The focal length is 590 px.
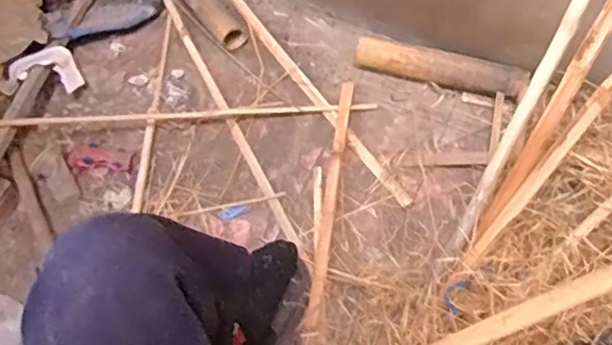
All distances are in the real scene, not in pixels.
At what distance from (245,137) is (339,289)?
36.3 centimetres

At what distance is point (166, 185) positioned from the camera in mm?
1138

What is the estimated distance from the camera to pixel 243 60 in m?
1.236

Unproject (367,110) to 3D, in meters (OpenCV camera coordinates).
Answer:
(0.123, -0.121, 1.154)

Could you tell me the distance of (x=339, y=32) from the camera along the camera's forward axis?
4.137 ft

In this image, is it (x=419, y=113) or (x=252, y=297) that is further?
(x=419, y=113)

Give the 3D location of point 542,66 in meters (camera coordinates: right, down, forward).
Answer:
(0.314, -0.141, 0.749)

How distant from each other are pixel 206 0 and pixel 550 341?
0.956 meters

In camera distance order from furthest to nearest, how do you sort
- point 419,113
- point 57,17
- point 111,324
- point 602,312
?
point 57,17
point 419,113
point 602,312
point 111,324

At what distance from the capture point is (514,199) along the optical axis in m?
0.854

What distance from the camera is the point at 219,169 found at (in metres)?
1.136

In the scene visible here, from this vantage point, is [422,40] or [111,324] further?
[422,40]

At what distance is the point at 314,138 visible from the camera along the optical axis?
1149 mm

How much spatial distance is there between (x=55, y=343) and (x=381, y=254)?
0.606 m

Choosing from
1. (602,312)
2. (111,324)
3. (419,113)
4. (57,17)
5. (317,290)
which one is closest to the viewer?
(111,324)

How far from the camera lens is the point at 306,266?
1.028 m

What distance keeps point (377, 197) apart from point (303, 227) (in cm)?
14.7

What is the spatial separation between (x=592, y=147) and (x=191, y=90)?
781mm

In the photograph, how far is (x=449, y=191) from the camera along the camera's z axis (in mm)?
1071

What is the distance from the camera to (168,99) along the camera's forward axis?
1.228 m

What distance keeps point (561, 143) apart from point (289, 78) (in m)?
0.577

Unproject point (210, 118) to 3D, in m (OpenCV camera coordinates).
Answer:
(-0.180, -0.104, 1.183)
